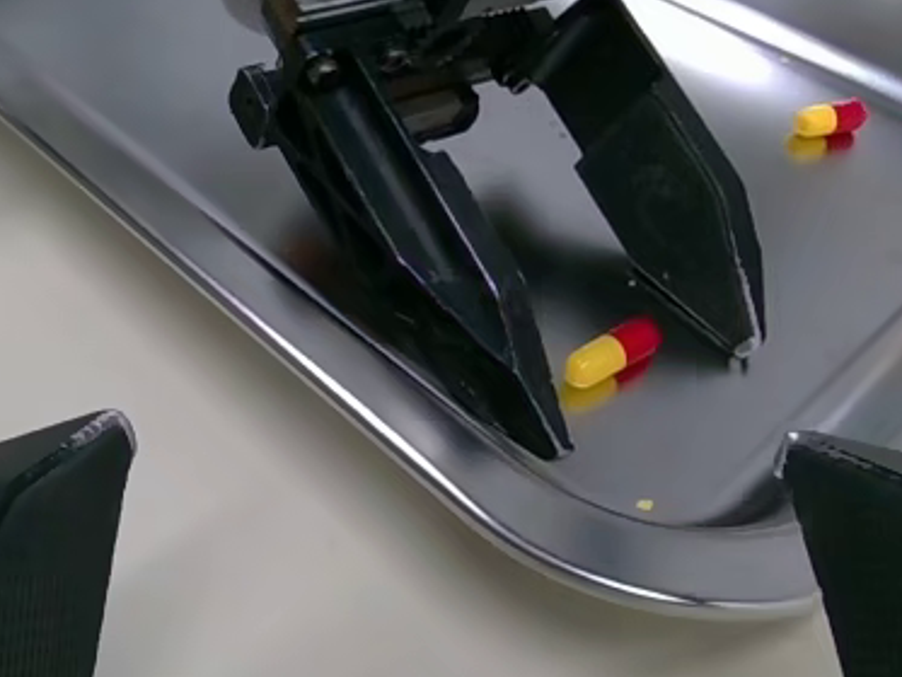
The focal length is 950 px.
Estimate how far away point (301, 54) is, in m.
0.163
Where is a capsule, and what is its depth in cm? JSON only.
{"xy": [840, 117], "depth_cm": 23.3}
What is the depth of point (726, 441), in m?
0.172
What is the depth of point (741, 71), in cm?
25.7
